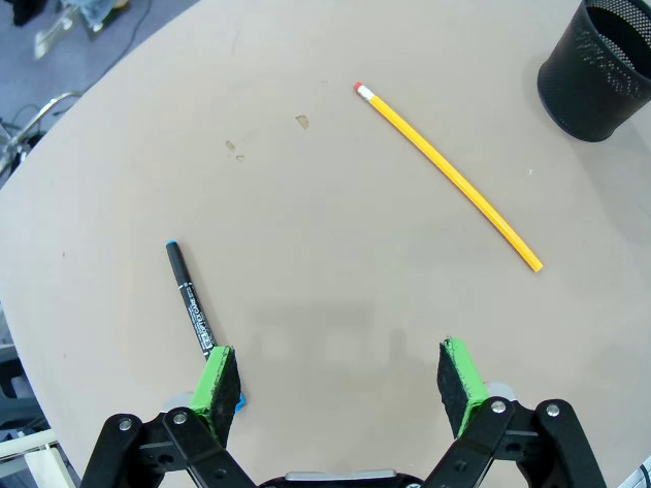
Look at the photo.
Give the depth of the surface at (522, 333) relative to the camera. Tell me briefly.
Answer:
22.5 cm.
The surface at (43, 307) and the surface at (465, 404): which one is nearer to the camera? Answer in a sentence.
Answer:
I'd say the surface at (465, 404).
Would you say the surface at (289, 40) sits under 40 cm away from the camera?
Answer:
yes
Estimate how far from the lens the surface at (310, 111) is. Answer in a sentence.
Answer:
The surface at (310, 111) sits about 26.7 cm away.
Depth reading at the surface at (549, 346)? Tell me briefly.
Answer:
Estimated at 22.1 cm.
What's the distance from my viewpoint to the surface at (184, 278)? Answer in a sentence.
Answer:
I'd estimate 25.6 cm.
